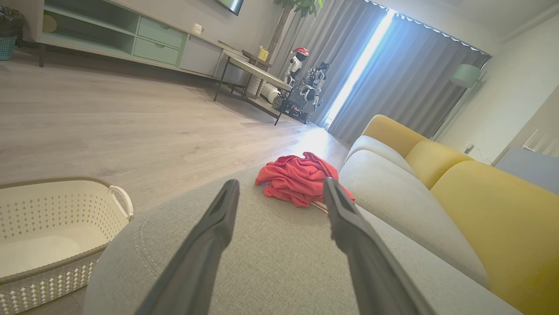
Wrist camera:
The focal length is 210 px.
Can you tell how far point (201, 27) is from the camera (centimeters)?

209.5 centimeters.

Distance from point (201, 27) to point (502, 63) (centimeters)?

approx 352.0 centimeters

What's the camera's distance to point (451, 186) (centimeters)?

Around 131.7 centimeters.

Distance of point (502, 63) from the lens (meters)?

Its depth is about 2.438 meters.

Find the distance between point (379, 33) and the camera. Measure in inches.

It's 131.8 inches away.

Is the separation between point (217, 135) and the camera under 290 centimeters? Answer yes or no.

yes

